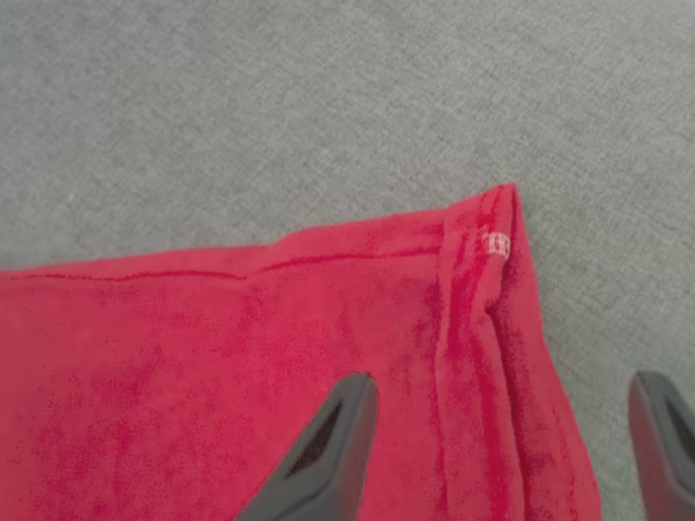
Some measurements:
Q: Give the depth of the spot at column 679, row 349 relative to the camera. Measure in cm.
A: 17.2 centimetres
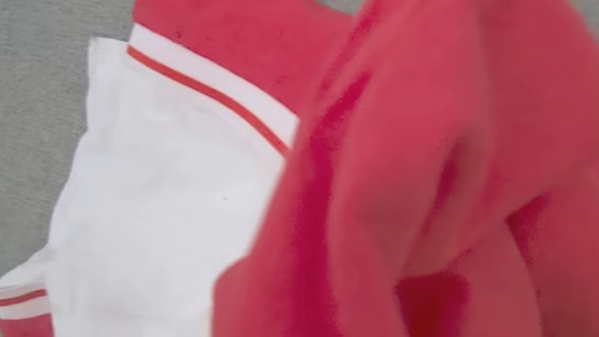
Q: Give the depth of the spot at column 100, row 336 relative to the camera. Measure in cm.
A: 20.3 centimetres
